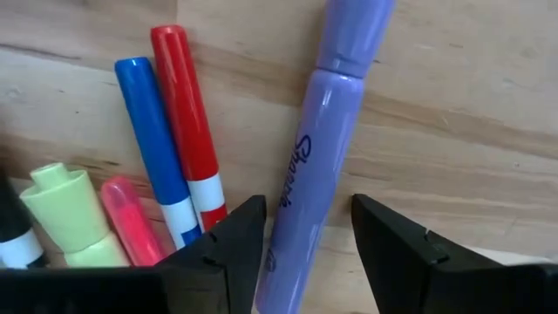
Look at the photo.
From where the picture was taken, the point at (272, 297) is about 10.9 cm away.
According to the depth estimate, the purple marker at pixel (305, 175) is 9.2 cm from the camera.
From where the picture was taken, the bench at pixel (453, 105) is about 10.2 cm away.
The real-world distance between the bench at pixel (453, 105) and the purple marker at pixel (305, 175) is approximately 6.1 cm.
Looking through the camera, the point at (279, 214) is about 10.1 cm away.
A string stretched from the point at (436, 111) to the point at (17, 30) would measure 14.0 cm.
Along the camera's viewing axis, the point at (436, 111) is 10.3 cm out.
